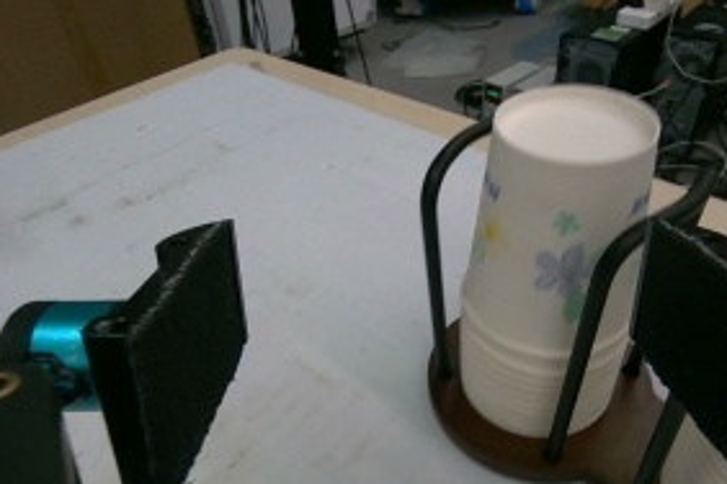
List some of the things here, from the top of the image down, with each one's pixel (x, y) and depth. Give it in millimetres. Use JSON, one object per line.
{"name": "black computer tower", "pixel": [596, 50], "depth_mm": 1460}
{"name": "white paper cup", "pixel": [568, 171], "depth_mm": 171}

